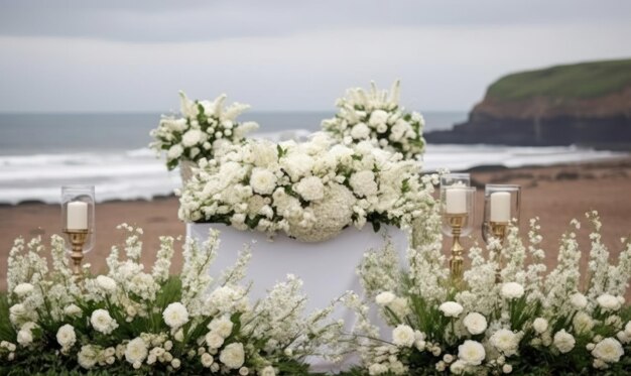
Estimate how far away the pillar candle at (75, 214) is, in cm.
568.0
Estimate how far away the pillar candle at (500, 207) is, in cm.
589.1
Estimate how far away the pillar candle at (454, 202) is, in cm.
590.2
